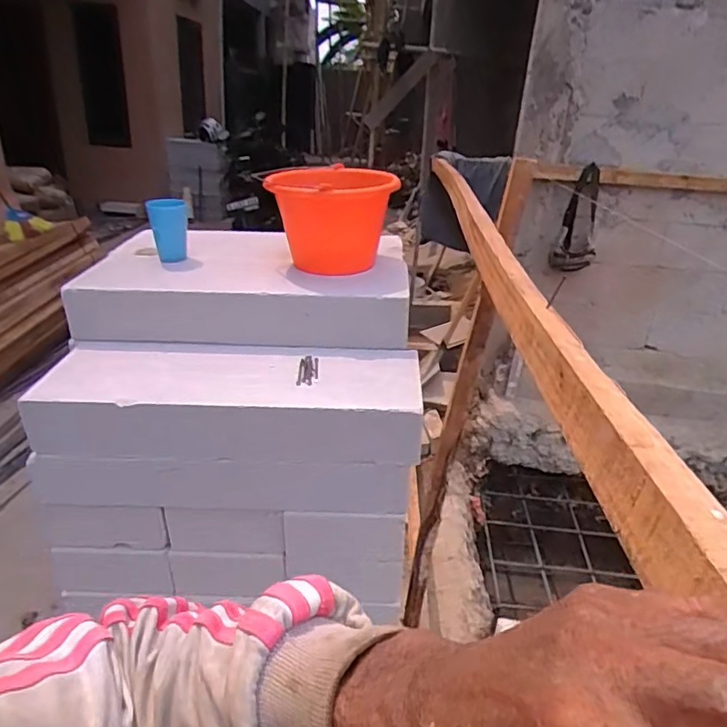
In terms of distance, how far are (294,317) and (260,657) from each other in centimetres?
74.5

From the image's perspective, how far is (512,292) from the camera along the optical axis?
28.34 inches

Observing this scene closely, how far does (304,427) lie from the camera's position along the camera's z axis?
0.838 m

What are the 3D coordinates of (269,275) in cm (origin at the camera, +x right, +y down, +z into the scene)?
(-17.5, -16.3, 104.3)

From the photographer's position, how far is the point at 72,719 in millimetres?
274

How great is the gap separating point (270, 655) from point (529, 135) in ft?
9.127

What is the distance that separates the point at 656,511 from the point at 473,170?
7.987ft

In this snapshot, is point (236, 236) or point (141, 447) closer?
point (141, 447)

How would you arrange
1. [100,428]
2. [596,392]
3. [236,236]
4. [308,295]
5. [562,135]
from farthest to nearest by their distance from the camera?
[562,135]
[236,236]
[308,295]
[100,428]
[596,392]

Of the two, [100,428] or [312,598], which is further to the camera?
[100,428]

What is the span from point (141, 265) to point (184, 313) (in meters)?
0.190

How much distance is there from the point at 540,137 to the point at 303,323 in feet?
6.965

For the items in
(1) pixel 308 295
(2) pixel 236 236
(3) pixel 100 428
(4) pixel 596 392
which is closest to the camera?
(4) pixel 596 392

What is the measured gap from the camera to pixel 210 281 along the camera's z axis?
987 mm

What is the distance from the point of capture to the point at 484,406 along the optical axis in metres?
2.887

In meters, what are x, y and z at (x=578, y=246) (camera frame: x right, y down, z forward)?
(1.048, -0.571, 2.747)

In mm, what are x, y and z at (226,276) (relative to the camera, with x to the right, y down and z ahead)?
(-249, -158, 1021)

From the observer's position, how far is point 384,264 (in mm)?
1117

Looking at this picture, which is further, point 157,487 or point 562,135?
point 562,135

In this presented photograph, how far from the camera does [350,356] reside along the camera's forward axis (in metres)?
0.992

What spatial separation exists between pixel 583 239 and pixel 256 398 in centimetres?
233.8

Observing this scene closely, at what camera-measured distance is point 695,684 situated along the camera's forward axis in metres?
0.149

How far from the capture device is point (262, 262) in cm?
111.1
